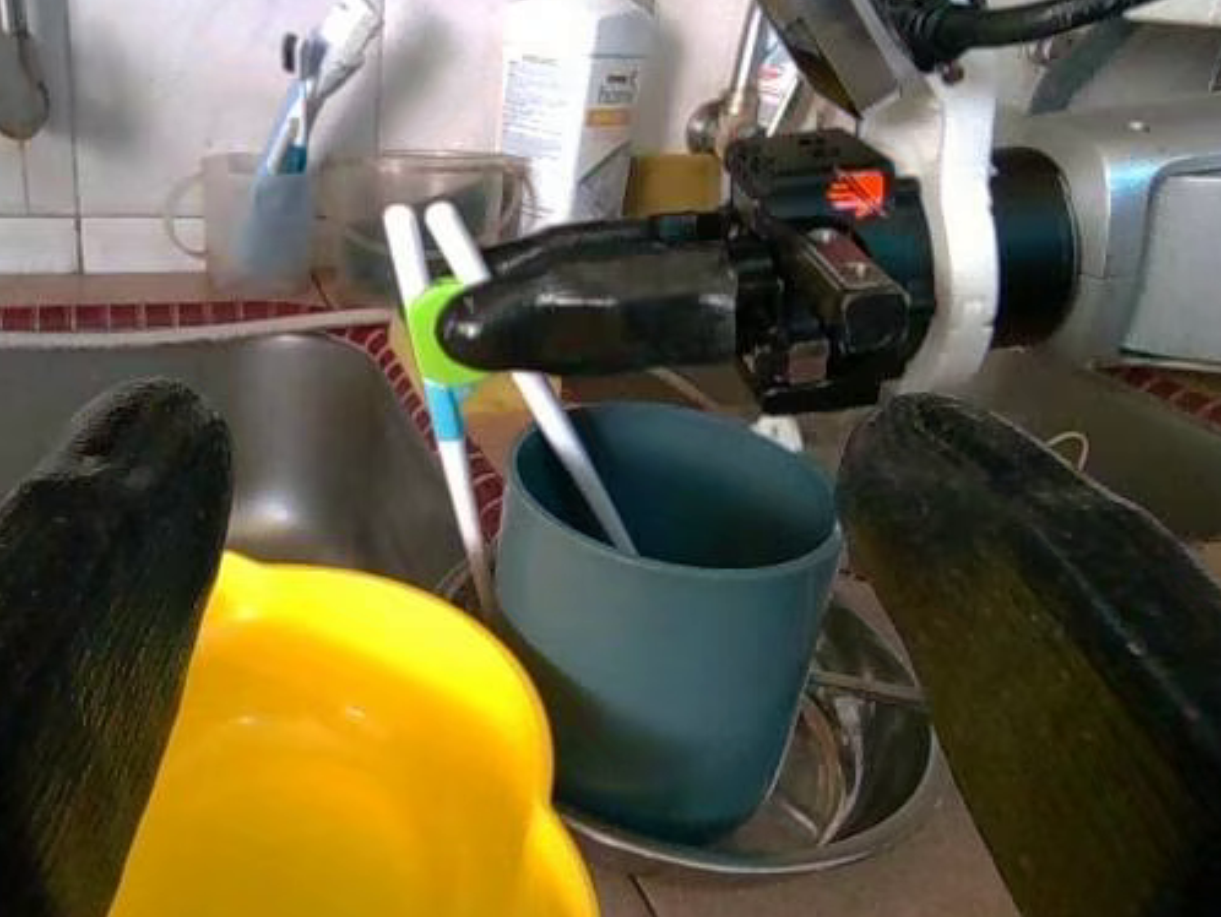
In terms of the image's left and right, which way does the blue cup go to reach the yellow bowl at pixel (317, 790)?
left

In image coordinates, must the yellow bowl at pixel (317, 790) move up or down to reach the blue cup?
up

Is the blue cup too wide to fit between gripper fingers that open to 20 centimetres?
no

